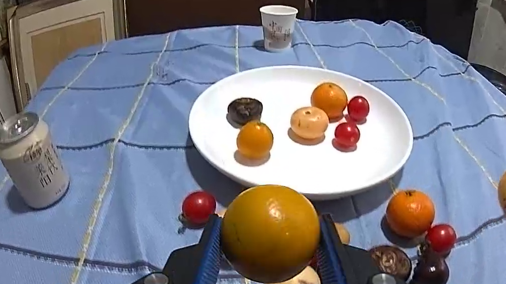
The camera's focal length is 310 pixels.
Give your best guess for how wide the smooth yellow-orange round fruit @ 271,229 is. 3.5cm.
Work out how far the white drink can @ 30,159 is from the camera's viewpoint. 23.4cm.
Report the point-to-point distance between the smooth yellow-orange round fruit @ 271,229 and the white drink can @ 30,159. 26.6cm.
